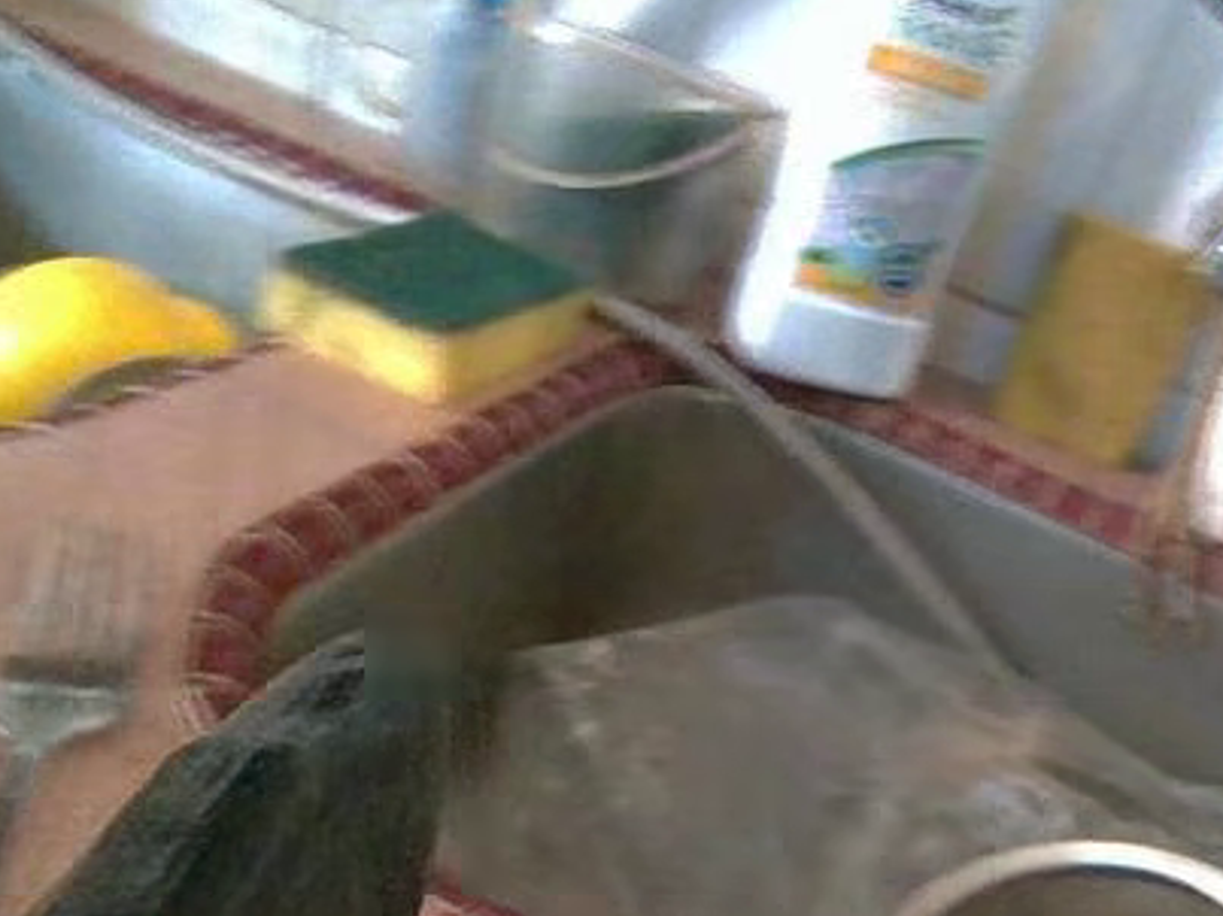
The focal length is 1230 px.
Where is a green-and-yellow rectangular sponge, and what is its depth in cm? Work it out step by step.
Pixel: (426, 304)
Edges: (308, 245), (539, 360)
Size in pixels = sqrt((539 - 308)**2 + (360 - 245)**2) = 258 px
Real size ~ 7.9 cm
Distance from the camera = focal length * real size / size in pixels = 1230 * 7.9 / 258 = 37.7 cm
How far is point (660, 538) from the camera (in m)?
0.491
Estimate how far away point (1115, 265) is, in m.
0.475
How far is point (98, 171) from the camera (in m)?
0.558
